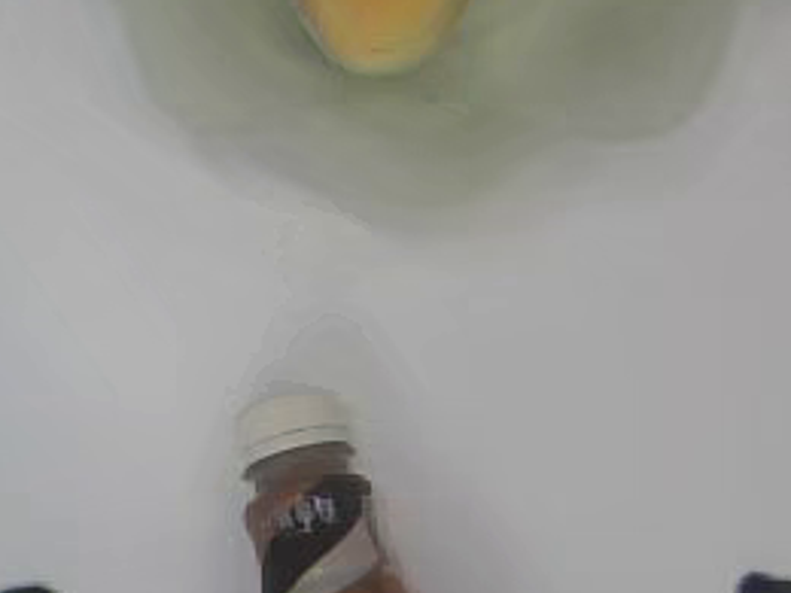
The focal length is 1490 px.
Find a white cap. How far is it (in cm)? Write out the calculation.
Location: (287, 421)
Edge pixels: (239, 435), (344, 406)
Apparent size = √((344 − 239)² + (435 − 406)²) = 109 px
True size ≈ 3.1 cm
Depth = focal length × true size ÷ apparent size = 1490 × 3.1 ÷ 109 = 42.4 cm
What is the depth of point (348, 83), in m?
0.458
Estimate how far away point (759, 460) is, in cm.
45.4
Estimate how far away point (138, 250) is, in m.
0.461
